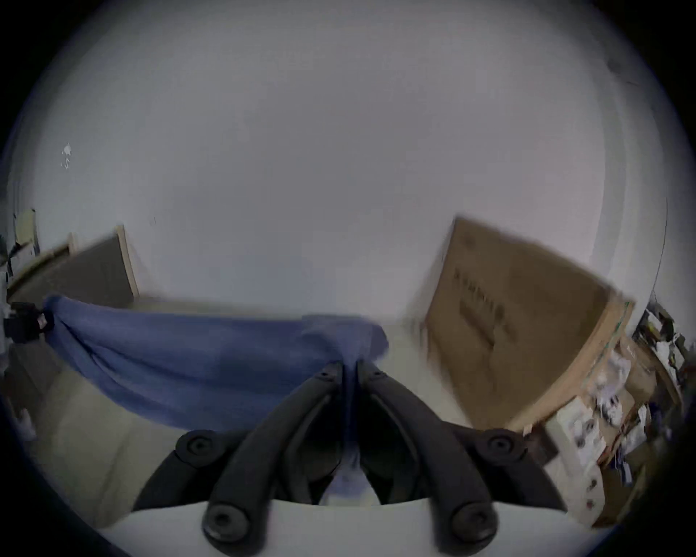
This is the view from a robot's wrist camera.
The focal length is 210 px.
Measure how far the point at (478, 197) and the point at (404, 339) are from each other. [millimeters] Roughly 614 millimeters.
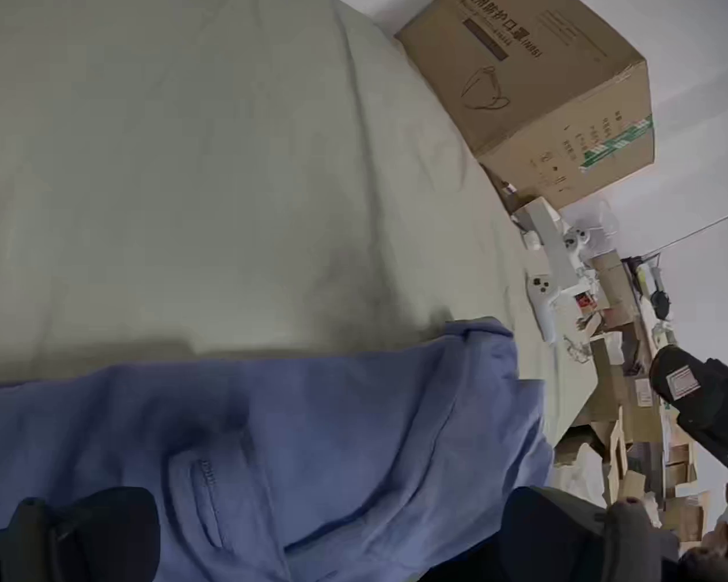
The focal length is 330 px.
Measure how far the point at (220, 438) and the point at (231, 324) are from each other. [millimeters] Roughly 62 millimeters.
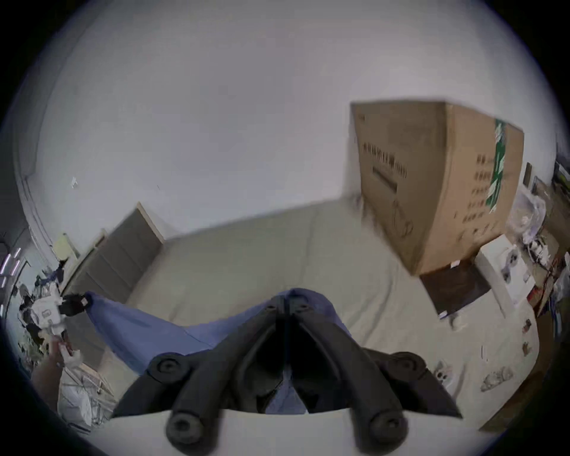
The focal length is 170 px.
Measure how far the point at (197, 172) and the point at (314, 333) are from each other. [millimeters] Roughly 1023 millimeters.
